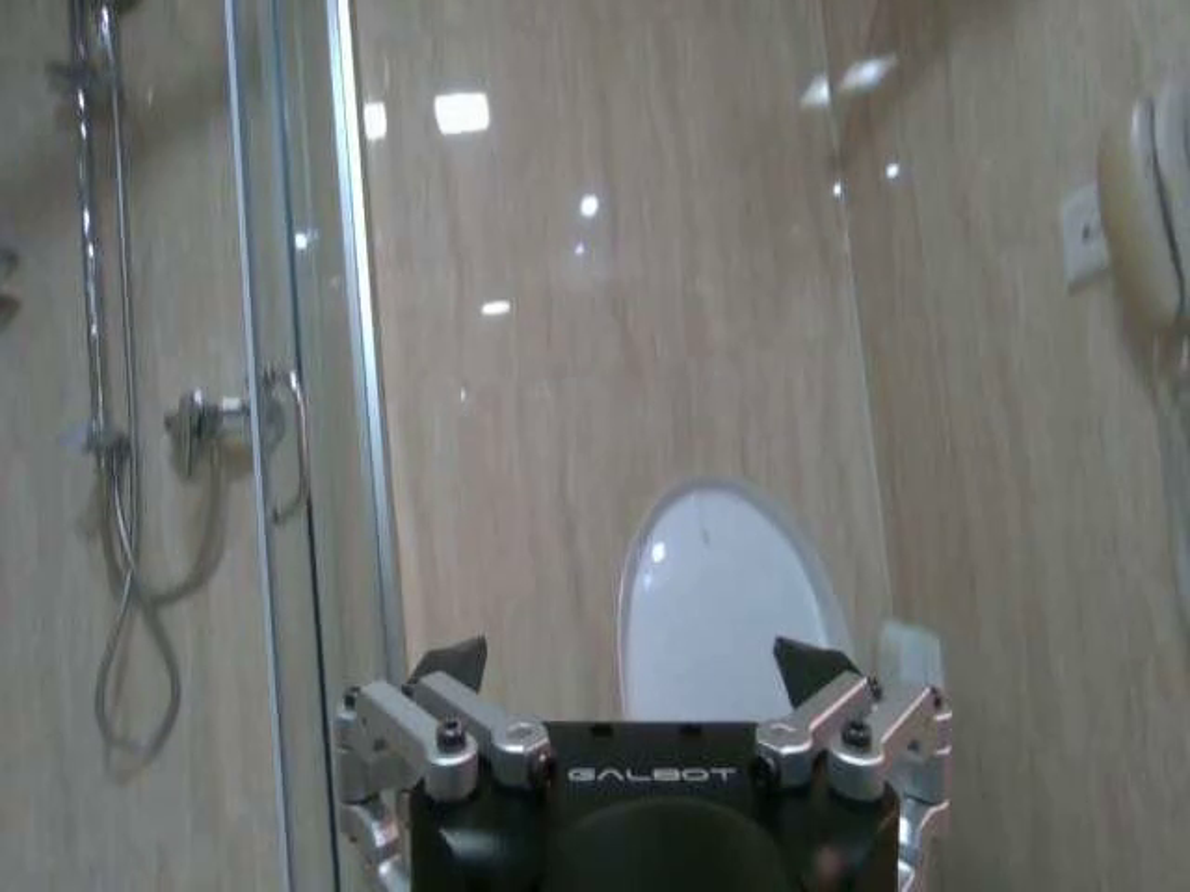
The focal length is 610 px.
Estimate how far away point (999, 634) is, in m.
1.038
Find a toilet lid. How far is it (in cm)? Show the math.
Pixel: (720, 577)
Edge pixels: (620, 601), (833, 601)
Apparent span = 833 - 620 = 213 px
True span: about 36.1 cm
Distance from the camera = focal length * true span / apparent span = 610 * 36.1 / 213 = 103.4 cm
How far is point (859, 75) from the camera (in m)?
1.310
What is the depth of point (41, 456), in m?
1.129
